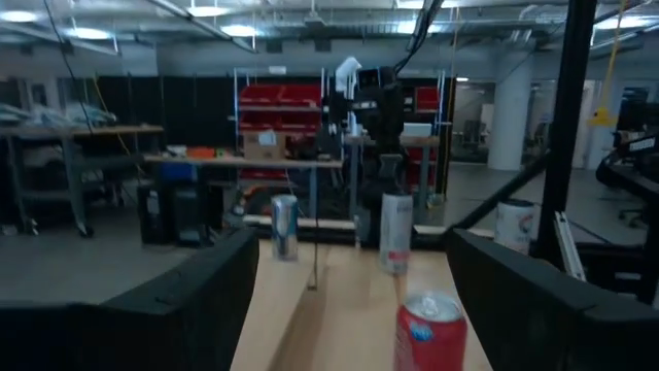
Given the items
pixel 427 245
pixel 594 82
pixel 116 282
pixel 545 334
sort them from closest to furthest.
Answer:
1. pixel 545 334
2. pixel 427 245
3. pixel 116 282
4. pixel 594 82

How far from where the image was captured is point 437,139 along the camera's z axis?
3348 millimetres

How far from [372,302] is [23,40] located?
5826mm

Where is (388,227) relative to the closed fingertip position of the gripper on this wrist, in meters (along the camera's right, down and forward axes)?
(0.098, 0.054, 0.525)

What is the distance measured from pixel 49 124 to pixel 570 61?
460.5 cm

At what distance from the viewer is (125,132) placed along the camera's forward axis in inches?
150.30

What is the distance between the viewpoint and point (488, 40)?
4977 millimetres

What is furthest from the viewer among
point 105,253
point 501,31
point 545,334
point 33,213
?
point 501,31

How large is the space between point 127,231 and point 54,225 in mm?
866

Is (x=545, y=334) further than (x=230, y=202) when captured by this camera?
No

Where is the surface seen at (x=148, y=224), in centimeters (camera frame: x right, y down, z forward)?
(-180.6, 34.8, 327.4)

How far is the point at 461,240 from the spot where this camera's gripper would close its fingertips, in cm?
3.1

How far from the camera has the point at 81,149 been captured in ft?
11.826

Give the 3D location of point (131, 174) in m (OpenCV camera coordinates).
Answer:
(-2.442, -0.174, 4.036)

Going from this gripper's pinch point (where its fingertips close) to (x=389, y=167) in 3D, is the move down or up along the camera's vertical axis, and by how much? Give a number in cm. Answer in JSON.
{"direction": "up", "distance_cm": 6.3}

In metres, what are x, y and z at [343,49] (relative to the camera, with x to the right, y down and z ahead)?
(0.184, -2.166, 5.186)

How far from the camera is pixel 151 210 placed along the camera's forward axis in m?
3.256

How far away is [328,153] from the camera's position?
317.2cm

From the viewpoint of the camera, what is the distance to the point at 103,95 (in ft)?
13.851

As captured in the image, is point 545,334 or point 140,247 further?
point 140,247

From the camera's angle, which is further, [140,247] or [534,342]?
[140,247]

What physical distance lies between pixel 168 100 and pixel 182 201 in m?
1.806

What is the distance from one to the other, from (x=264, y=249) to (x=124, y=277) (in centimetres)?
236.3

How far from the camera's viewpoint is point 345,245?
792mm

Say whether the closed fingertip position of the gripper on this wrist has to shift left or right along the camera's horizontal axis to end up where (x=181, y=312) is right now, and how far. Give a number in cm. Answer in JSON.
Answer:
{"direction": "left", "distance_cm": 3.6}

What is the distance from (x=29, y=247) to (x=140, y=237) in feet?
2.993

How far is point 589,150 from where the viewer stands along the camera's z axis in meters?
4.720
